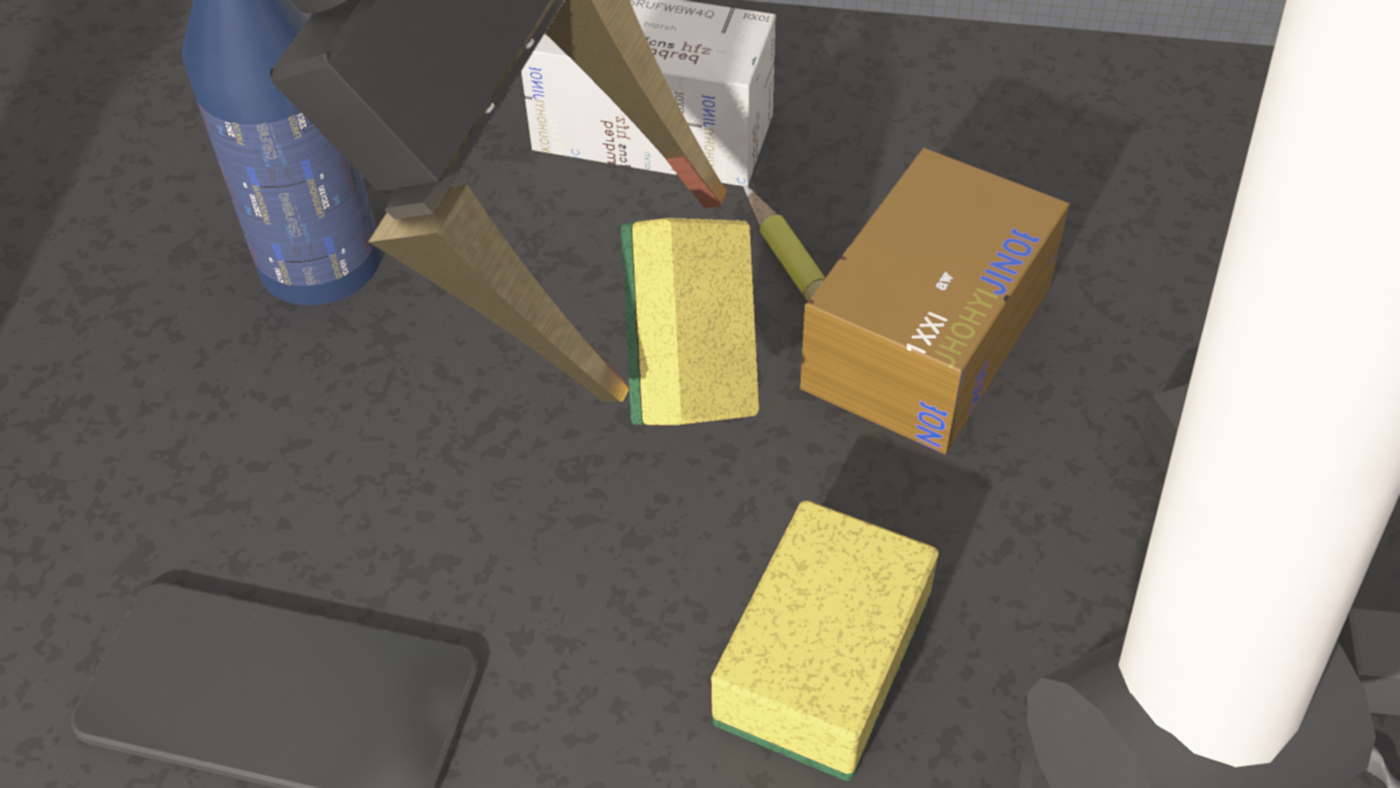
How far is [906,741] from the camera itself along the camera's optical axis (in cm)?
63.4

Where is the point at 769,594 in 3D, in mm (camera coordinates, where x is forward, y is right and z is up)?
(633, 29, -83)

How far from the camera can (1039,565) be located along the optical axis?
0.686 metres

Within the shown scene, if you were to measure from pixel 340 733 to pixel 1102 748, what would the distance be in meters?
0.310

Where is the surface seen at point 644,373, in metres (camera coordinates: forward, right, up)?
(0.645, -0.024, 0.009)

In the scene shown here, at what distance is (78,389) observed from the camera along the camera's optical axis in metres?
0.759

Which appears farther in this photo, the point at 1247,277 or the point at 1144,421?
the point at 1144,421

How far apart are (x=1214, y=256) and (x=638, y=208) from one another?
1.009 ft

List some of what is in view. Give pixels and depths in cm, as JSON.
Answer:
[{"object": "marker", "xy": [786, 247], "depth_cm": 79.3}, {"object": "phone", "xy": [275, 694], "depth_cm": 64.3}]

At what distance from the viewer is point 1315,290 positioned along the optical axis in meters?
0.351

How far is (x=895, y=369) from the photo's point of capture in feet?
2.295

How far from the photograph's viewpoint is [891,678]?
0.635m

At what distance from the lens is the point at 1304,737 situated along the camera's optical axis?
50.3 centimetres

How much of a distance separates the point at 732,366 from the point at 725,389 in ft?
0.037

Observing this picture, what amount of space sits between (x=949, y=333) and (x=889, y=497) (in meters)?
0.082

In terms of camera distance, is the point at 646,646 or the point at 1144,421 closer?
the point at 646,646

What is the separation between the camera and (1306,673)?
1.513 feet

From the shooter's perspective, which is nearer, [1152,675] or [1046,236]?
[1152,675]
